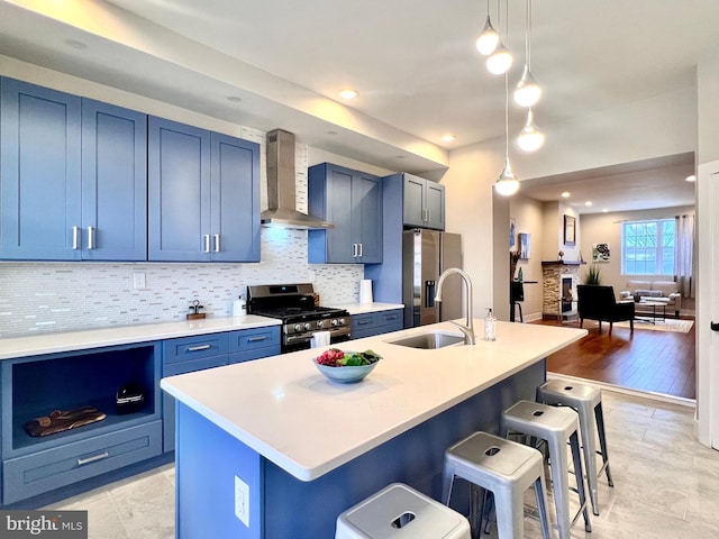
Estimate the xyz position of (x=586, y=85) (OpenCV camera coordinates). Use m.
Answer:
(1.94, -1.57, 3.19)

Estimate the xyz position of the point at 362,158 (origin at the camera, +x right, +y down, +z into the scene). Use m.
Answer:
(0.03, -1.35, 4.57)

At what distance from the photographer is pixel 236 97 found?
2928 millimetres

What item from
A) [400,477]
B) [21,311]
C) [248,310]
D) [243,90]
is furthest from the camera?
[248,310]

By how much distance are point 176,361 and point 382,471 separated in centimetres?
171

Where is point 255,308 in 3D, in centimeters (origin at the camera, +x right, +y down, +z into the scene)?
(-99, 37, 354)

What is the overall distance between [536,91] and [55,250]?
112 inches

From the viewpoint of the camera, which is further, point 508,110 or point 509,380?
point 508,110

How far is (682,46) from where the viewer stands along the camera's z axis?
2648 mm

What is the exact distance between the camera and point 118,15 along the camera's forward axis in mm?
2205

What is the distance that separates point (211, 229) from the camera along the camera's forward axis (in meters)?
3.02

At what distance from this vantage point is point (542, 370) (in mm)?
2674

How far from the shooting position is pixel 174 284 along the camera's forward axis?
3.08 meters

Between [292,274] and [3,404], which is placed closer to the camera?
[3,404]

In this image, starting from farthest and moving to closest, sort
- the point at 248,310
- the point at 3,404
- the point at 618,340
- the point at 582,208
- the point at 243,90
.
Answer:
1. the point at 582,208
2. the point at 618,340
3. the point at 248,310
4. the point at 243,90
5. the point at 3,404

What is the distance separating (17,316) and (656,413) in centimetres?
502

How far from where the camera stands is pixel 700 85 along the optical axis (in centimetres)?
282

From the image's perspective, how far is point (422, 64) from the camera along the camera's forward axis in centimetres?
284

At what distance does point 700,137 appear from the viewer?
111 inches

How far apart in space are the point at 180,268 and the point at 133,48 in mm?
1584

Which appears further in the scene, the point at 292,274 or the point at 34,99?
the point at 292,274

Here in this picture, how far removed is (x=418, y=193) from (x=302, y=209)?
1445mm

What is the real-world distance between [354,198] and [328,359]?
119 inches
